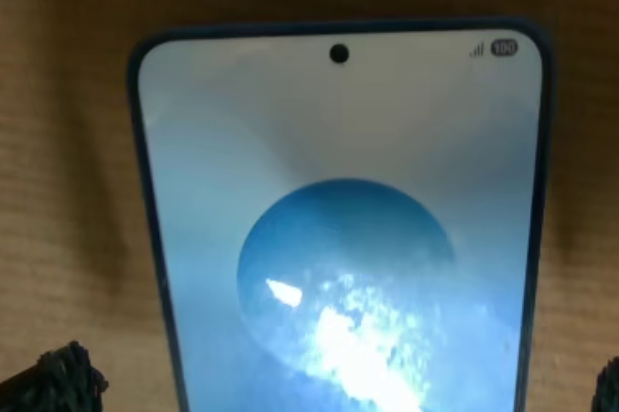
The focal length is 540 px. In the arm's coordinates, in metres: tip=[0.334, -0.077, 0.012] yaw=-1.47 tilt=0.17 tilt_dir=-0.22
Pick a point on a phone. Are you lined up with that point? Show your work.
Phone: at (343, 138)
Where the gripper would land: (337, 352)
Gap right in the picture ~ 0.001 m
Gap up in the picture ~ 0.043 m
Picture right, in the arm's axes = (cos(yaw), sin(yaw)) = (cos(-1.47), sin(-1.47)) = (0.101, -0.995)
Picture up, in the arm's axes = (-sin(yaw), cos(yaw)) = (0.995, 0.101)
Move = gap right * picture right + gap up * picture up = 0.001 * (0.101, -0.995) + 0.043 * (0.995, 0.101) = (0.043, 0.003) m
New position = tip + move = (0.334, -0.077) + (0.043, 0.003) = (0.377, -0.074) m
Length of the move = sqrt(0.043**2 + 0.003**2) = 0.043 m
Lined up (within 0.02 m)? 0.043 >= 0.02, so no
